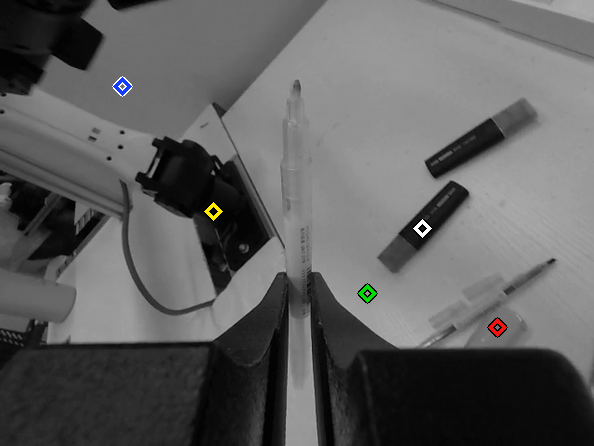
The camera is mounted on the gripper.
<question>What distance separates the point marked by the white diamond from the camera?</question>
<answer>346 mm</answer>
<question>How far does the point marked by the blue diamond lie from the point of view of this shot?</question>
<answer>647 mm</answer>
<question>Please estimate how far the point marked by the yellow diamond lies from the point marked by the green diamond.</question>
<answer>254 mm</answer>
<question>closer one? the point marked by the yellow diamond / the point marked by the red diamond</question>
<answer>The point marked by the red diamond</answer>
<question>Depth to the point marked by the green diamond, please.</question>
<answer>372 mm</answer>
